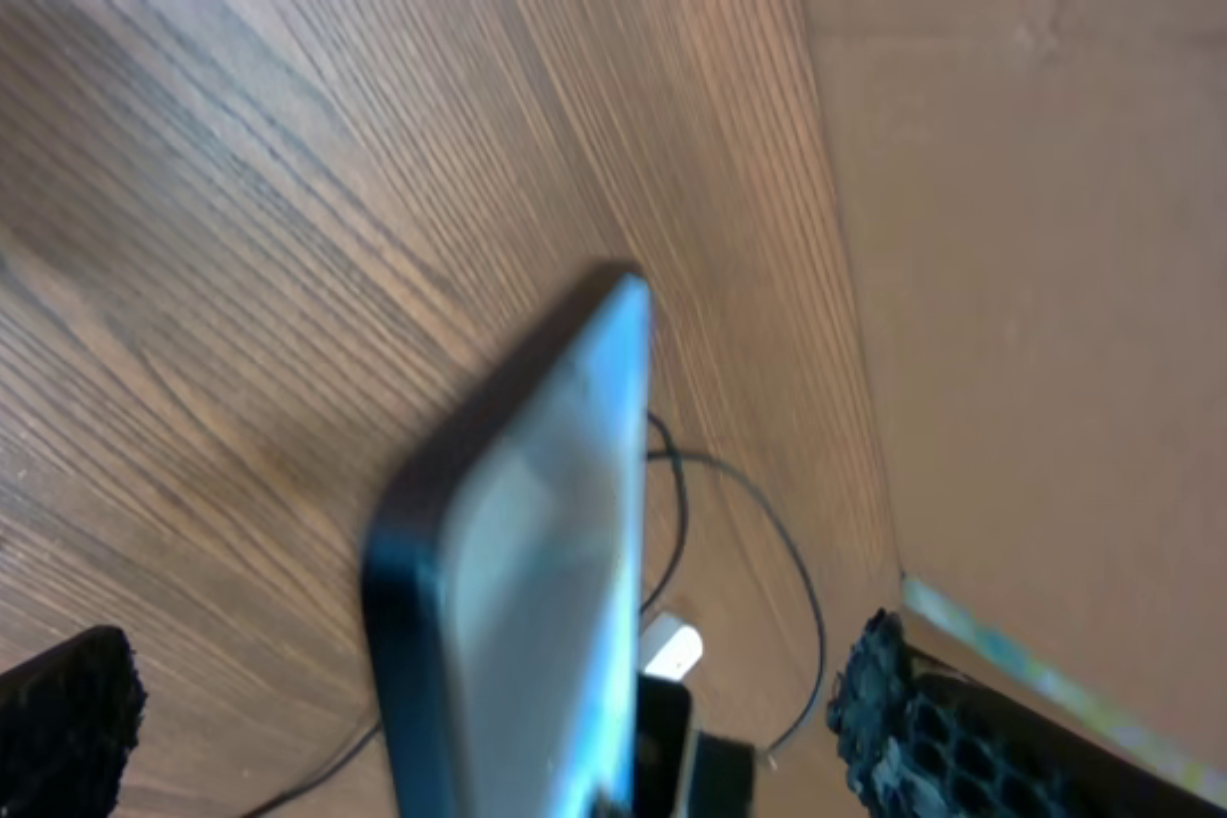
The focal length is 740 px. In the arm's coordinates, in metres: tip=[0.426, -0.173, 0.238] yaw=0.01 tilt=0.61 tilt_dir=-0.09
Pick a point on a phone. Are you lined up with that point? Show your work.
Phone: pixel (551, 476)
Where the gripper would land, going straight down: (125, 230)
Gap right in the picture ≈ 0.005 m
Gap up in the picture ≈ 0.030 m, ignoring height (the point only appears below the landing spot because of the viewpoint)
Picture right, in the arm's axes = (cos(yaw), sin(yaw)) = (cos(0.01), sin(0.01)) = (1.000, 0.010)
Picture up, in the arm's axes = (-sin(yaw), cos(yaw)) = (-0.010, 1.000)
Move = gap right × picture right + gap up × picture up = 0.005 × (1.000, 0.010) + 0.030 × (-0.010, 1.000) = (0.005, 0.030) m
Target = tip + move = (0.426, -0.173) + (0.005, 0.030) = (0.431, -0.143) m
Distance to move = √(0.005² + 0.030²) = 0.030 m
Lined up (within 0.02 m)? 0.030 ≥ 0.02, so no
